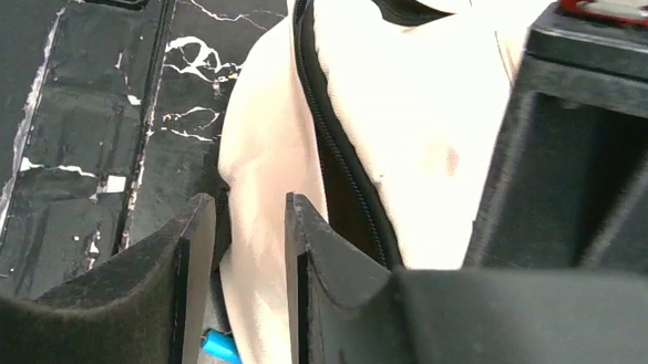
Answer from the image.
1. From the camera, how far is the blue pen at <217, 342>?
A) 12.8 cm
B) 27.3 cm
B)
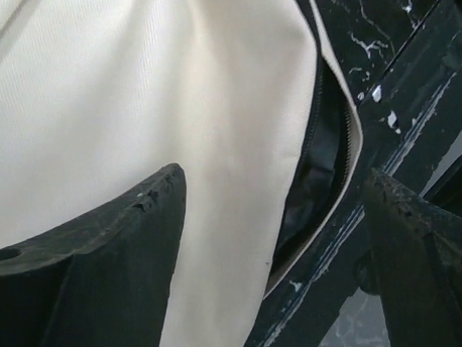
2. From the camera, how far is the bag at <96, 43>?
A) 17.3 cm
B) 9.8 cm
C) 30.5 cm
A)
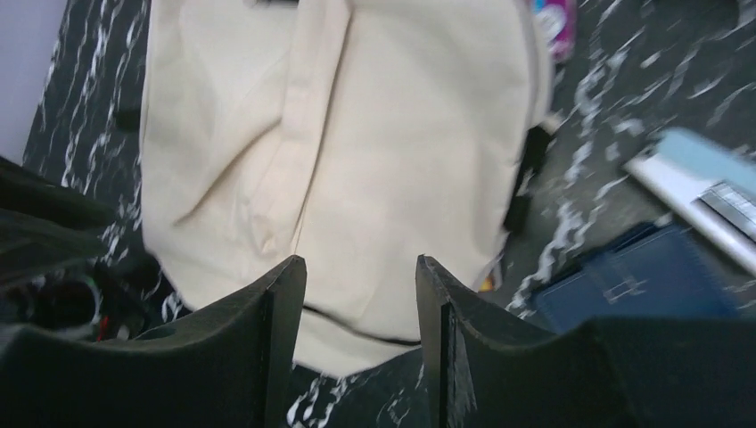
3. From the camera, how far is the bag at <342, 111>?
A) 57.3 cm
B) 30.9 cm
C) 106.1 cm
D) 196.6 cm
B)
